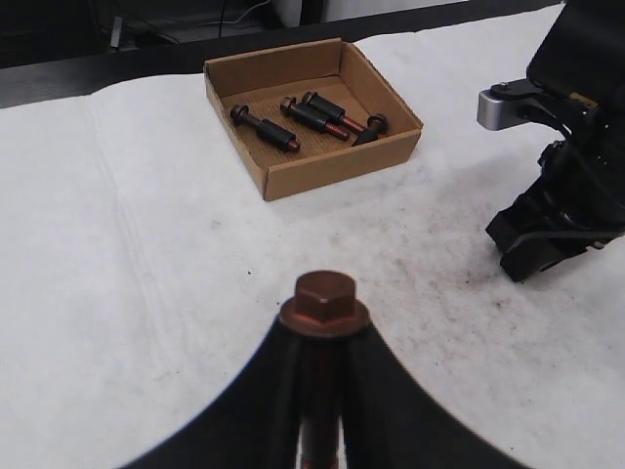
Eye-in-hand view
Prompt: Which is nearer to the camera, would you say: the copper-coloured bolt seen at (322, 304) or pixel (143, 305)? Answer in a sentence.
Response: I'd say the copper-coloured bolt seen at (322, 304).

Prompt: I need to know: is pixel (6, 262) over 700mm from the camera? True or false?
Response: False.

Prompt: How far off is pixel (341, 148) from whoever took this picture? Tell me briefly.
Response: Roughly 460mm from the viewpoint.

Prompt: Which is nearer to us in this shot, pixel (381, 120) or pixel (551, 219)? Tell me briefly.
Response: Pixel (551, 219), it seems.

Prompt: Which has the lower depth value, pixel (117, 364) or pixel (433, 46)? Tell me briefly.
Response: Pixel (117, 364), I think.

